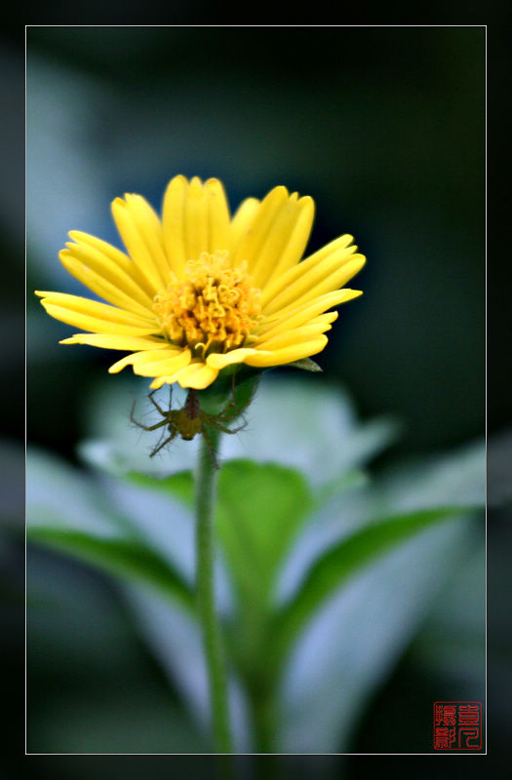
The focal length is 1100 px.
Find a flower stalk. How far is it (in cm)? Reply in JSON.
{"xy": [207, 592], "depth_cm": 8.4}
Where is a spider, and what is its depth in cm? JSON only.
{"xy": [190, 420], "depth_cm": 8.0}
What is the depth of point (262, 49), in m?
0.101
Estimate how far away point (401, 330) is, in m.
0.109
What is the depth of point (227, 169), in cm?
10.2
